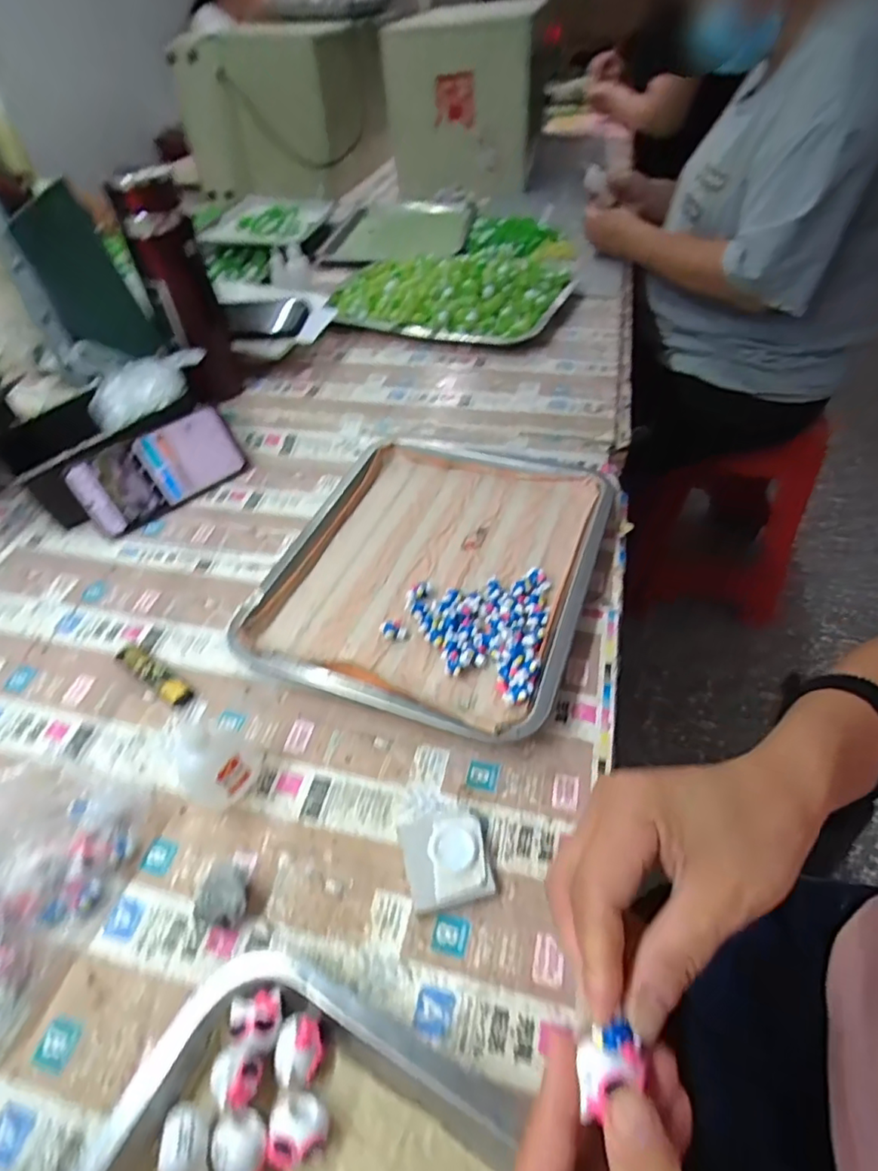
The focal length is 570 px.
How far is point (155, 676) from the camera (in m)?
0.45
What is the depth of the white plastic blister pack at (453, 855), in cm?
34.5
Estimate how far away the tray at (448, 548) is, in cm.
51.3
